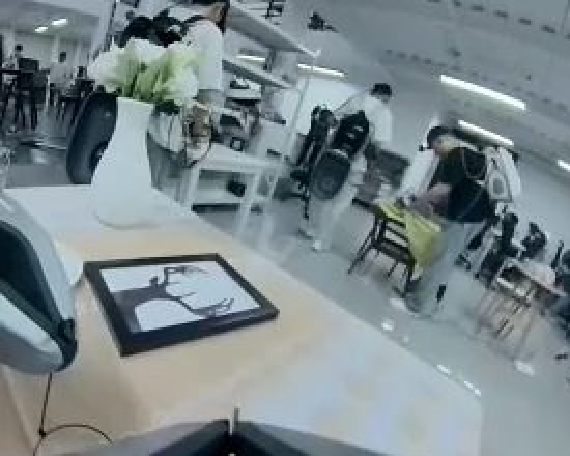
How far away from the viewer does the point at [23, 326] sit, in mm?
Somewhere near 100 millimeters.
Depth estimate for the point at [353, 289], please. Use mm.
The camera is 2644 millimeters from the point at [353, 289].
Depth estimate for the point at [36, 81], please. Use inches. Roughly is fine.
It's 123 inches away.
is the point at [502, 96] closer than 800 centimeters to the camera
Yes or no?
yes
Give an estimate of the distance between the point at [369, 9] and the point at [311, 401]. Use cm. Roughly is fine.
423 centimeters
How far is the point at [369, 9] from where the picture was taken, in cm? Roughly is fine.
Around 333 centimeters.
